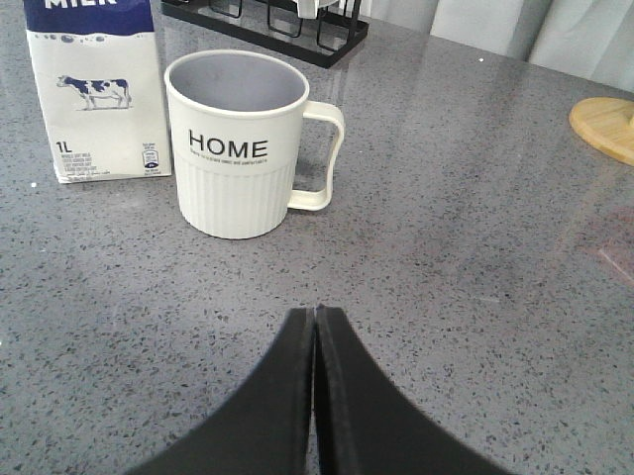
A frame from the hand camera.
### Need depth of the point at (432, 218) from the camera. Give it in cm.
36.8

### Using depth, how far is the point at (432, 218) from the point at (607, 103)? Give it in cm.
32.1

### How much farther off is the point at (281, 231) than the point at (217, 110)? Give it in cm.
7.9

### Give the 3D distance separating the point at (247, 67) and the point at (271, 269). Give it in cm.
13.2

